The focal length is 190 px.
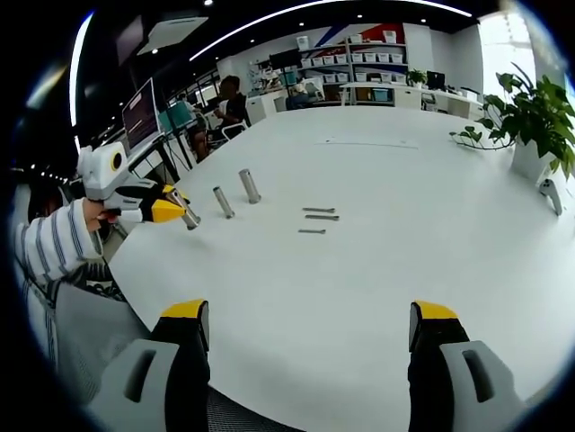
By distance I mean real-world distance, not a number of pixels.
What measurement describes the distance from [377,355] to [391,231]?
0.531 feet

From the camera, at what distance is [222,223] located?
1.070ft

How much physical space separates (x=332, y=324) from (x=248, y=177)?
26.4 cm

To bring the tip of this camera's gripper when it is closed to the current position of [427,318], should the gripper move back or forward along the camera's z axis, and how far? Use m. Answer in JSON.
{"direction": "back", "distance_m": 0.053}

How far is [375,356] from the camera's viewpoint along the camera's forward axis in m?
0.133

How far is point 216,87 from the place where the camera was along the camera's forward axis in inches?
171.47

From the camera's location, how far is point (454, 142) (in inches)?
16.37

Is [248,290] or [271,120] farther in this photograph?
[271,120]

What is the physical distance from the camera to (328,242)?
0.249 meters

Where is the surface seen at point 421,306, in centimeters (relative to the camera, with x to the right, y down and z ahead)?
(7.0, 4.9, 8.4)

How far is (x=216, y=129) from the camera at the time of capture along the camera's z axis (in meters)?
1.936

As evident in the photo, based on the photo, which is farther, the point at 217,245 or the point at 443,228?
the point at 217,245

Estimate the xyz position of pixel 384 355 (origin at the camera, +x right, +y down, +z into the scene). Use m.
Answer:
(0.081, 0.126, 0.132)

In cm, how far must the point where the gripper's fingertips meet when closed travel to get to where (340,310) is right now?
7.3

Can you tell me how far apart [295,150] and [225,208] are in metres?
0.275

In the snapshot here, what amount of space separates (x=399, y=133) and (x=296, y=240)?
19.49 inches

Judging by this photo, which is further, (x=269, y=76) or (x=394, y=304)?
(x=269, y=76)

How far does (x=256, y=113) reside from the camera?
10.220 feet

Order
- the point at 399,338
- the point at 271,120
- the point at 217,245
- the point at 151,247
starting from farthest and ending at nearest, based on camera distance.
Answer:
the point at 271,120, the point at 151,247, the point at 217,245, the point at 399,338

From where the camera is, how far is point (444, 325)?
6.1 centimetres

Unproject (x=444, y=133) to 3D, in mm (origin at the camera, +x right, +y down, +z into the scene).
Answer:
(512, -306, 472)

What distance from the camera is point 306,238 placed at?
263mm

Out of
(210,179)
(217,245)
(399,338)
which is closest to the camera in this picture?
(399,338)

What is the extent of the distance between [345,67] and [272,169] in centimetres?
555.4

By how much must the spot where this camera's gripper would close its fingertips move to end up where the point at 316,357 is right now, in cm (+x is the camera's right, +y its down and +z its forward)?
(1.3, 6.9, 2.1)

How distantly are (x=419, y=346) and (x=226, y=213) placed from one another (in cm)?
33.4

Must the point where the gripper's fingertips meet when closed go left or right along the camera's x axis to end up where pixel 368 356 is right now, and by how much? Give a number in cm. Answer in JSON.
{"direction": "right", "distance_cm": 6.1}
